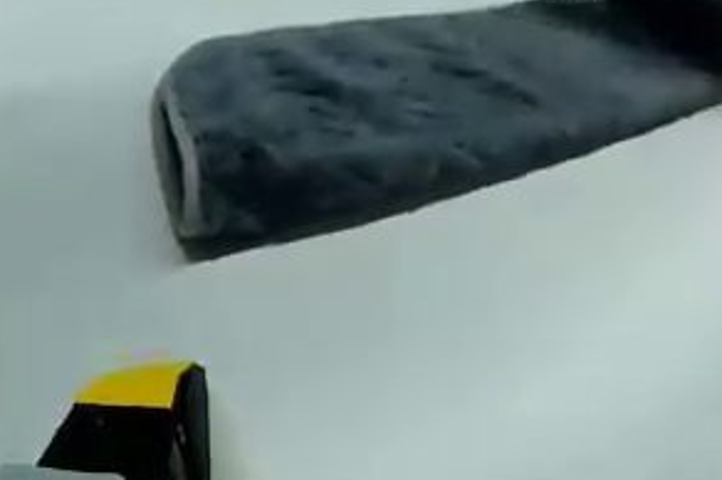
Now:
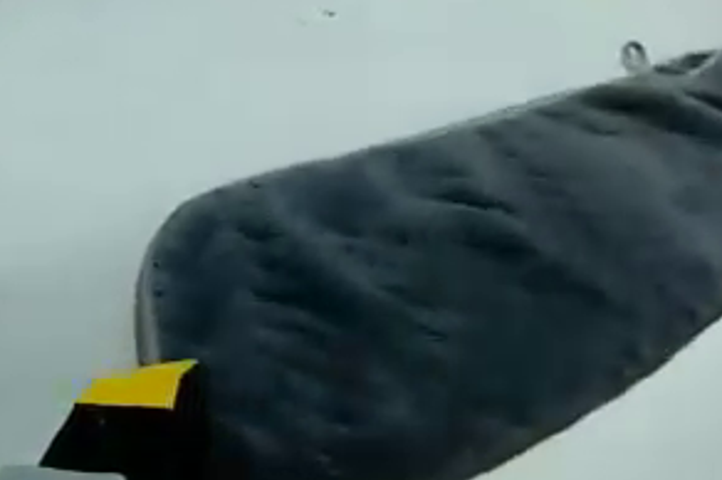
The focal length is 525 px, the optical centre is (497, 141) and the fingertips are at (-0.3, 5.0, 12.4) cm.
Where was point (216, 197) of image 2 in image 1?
[228, 39]
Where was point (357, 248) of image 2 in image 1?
[346, 65]
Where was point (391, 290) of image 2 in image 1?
[374, 86]
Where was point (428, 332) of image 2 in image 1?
[403, 107]
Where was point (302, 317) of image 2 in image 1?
[302, 95]
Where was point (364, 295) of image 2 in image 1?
[355, 88]
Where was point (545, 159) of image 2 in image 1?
[496, 33]
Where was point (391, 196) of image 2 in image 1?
[374, 42]
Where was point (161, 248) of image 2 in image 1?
[182, 64]
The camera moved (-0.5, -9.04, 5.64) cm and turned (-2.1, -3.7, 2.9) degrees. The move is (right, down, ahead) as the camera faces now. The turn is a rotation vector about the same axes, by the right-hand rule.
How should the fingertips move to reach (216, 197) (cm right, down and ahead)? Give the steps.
In image 1: (228, 39)
Lens distortion: too large to triangulate
Estimated depth ≈ 22.5 cm
Right of the camera ≈ -13.4 cm
Down from the camera ≈ 2.7 cm
From the fingertips = (right, down, depth) - fingertips = (-13.4, 2.7, 22.5) - (-0.3, 5.0, 12.4) = (-13.1, -2.3, 10.1) cm
If I closed now, would that point be between the fingertips? no
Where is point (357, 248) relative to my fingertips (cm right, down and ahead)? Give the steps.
In image 1: (346, 65)
Lens distortion: small
With the camera's turn undone = (346, 65) rotated by (2.1, 3.7, -2.9) degrees = (377, 53)
Disparity in y = 53 - 248 = -195 px
Pixels from centre = 53 - 141 = -88 px
Depth = (focal length · move down - pixels from centre · move ahead) / disparity = (525 · (-9.04) - (-88) · 5.64) / (-195) = (-4746 - (-496.32)) / (-195) = -4249.68 / (-195) = 21.8 cm
Right of the camera ≈ -6.0 cm
Down from the camera ≈ 4.6 cm
From the fingertips = (right, down, depth) - fingertips = (-6.0, 4.6, 21.8) - (-0.3, 5.0, 12.4) = (-5.7, -0.4, 9.4) cm
If I closed now, would that point be between the fingertips? no
